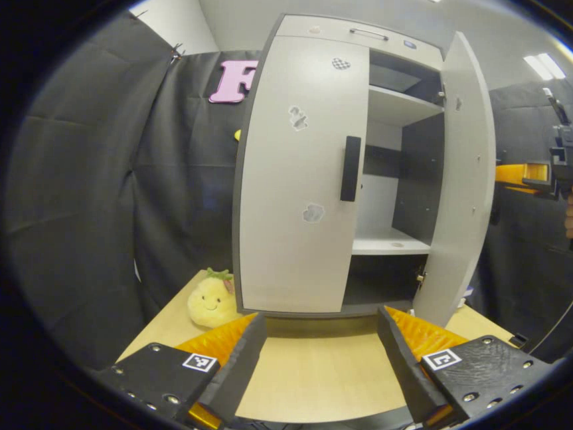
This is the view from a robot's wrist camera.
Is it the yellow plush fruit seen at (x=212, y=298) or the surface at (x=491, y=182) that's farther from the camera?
the yellow plush fruit seen at (x=212, y=298)
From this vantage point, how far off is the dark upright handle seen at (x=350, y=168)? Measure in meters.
around 0.416 meters
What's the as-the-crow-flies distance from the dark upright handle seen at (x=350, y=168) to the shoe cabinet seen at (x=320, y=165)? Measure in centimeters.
around 6.7 centimeters
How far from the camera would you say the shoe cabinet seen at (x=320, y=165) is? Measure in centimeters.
around 44.8 centimeters
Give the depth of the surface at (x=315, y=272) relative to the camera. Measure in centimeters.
around 50.2 centimeters
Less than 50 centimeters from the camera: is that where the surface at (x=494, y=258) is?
no
